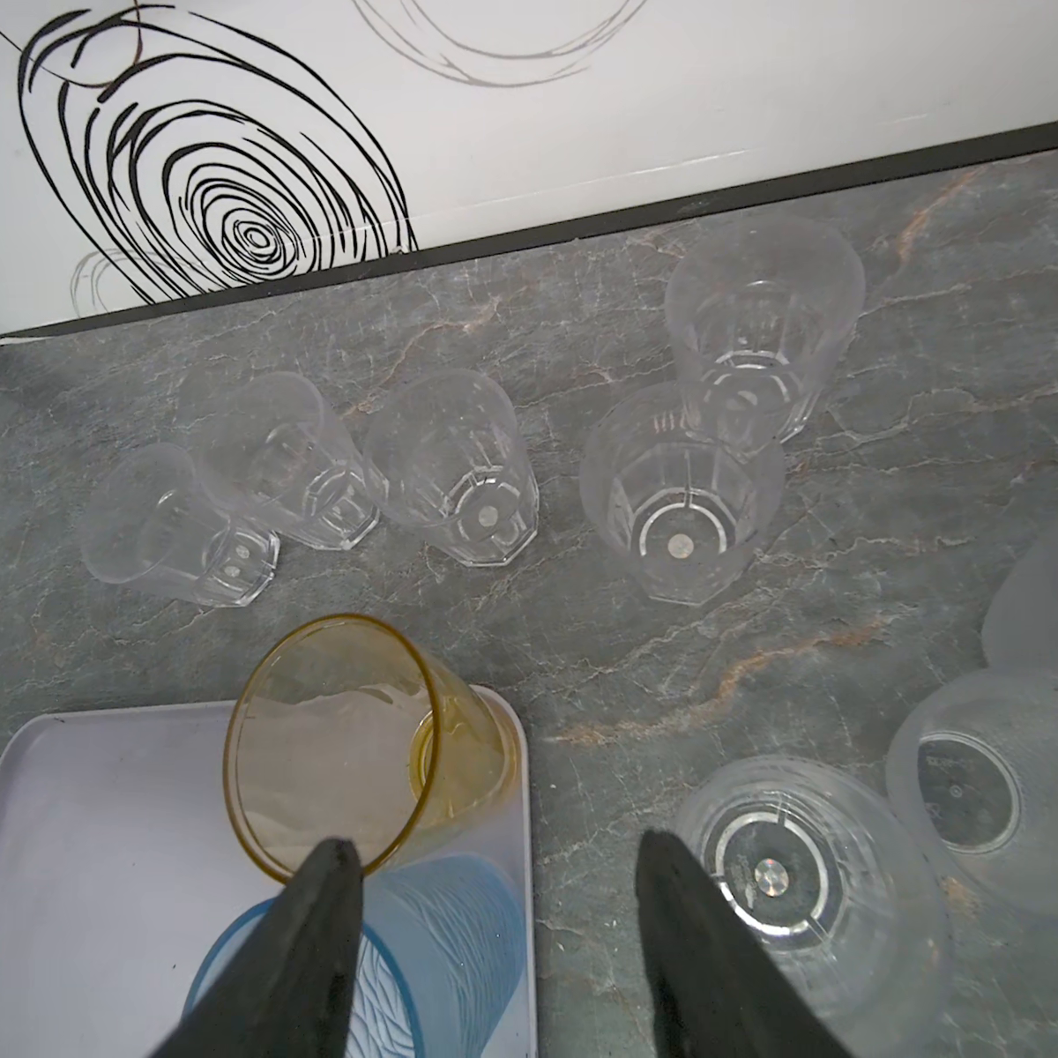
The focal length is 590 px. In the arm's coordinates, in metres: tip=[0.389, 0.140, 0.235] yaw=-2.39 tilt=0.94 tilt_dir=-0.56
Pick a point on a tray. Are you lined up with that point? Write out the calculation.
Tray: at (110, 875)
Spot straight below the gripper: (639, 830)
Offset right in the picture: about -0.323 m
Offset up in the picture: about -0.025 m
Picture right, in the arm's axes = (cos(yaw), sin(yaw)) = (cos(-2.39), sin(-2.39)) = (-0.731, -0.683)
Picture up, in the arm's axes = (-sin(yaw), cos(yaw)) = (0.683, -0.731)
Move = offset right * picture right + offset up * picture up = -0.323 * (-0.731, -0.683) + (-0.025) * (0.683, -0.731) = (0.219, 0.239) m
New position = tip + move = (0.389, 0.140) + (0.219, 0.239) = (0.608, 0.379) m
Length of the move = sqrt(0.219^2 + 0.239^2) = 0.324 m
Lined up (within 0.02 m)? 0.324 >= 0.02, so no
